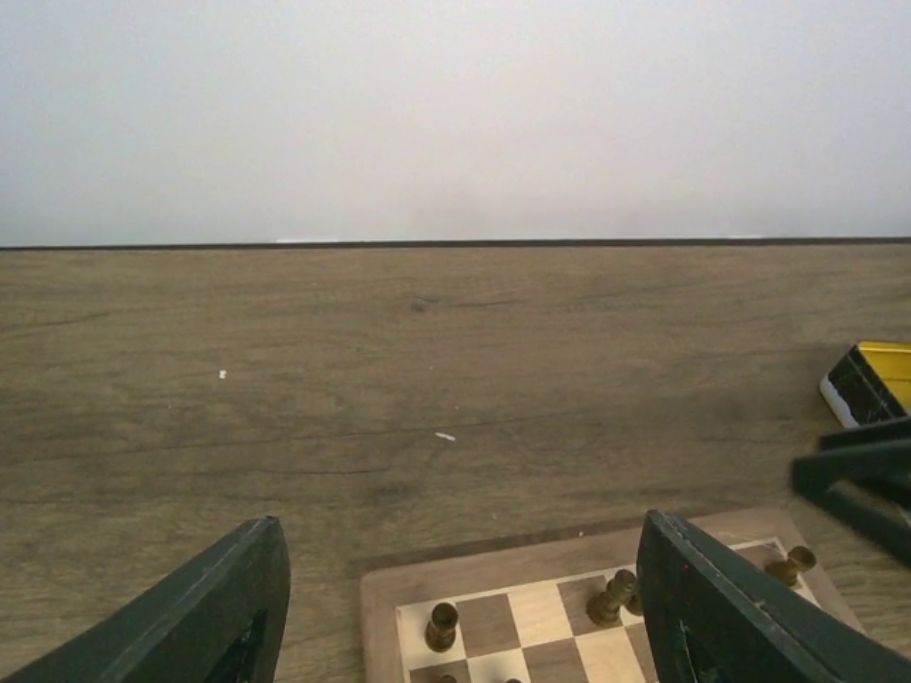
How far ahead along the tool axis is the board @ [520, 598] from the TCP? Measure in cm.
~15.7 cm
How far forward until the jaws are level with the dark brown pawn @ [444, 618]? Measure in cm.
~12.2 cm
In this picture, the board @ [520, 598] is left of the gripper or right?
Right
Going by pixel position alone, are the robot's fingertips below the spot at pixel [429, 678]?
No
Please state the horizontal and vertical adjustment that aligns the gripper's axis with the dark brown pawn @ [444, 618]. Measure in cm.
Left: 0.9 cm / down: 16.8 cm
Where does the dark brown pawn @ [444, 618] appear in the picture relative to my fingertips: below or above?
Below
